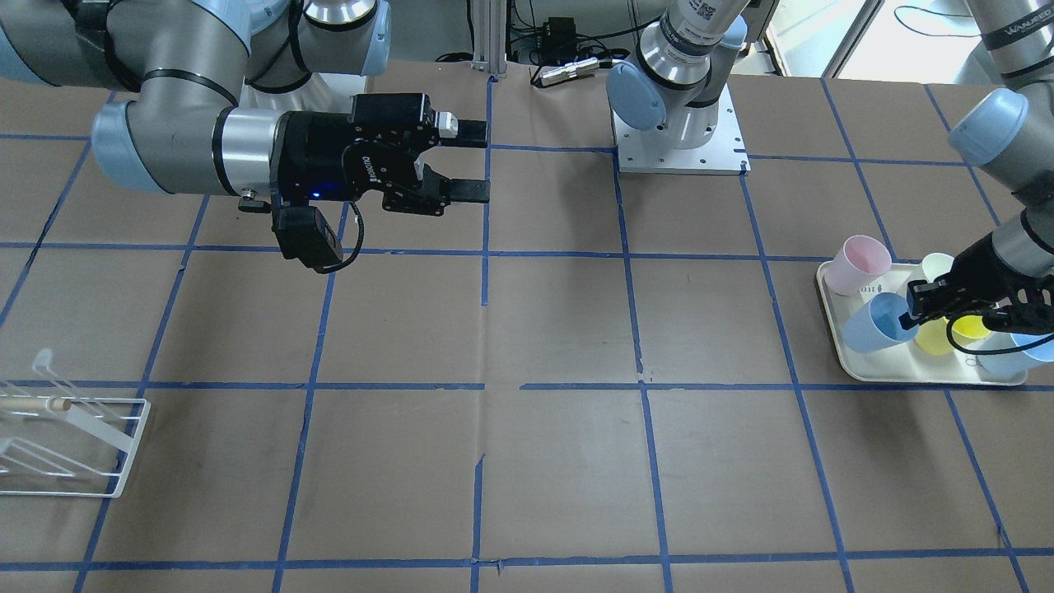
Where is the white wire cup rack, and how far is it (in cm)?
(59, 438), 78.2 cm
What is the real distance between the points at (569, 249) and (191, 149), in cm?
62.4
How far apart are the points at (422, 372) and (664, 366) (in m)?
0.369
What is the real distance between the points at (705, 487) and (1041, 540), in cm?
45.3
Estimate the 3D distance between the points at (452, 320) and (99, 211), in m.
0.643
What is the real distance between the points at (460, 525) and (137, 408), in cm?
48.8
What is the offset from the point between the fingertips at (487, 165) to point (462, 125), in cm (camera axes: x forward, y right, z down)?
-5.4, -1.6, -1.8
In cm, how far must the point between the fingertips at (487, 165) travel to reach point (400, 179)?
7.9
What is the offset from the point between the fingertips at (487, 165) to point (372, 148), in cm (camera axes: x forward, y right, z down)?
-3.9, -9.1, -0.4
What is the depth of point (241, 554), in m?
0.725
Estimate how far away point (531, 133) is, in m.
1.112
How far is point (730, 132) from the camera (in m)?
1.122
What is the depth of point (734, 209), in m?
1.042
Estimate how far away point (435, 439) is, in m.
0.807
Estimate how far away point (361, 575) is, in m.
0.718
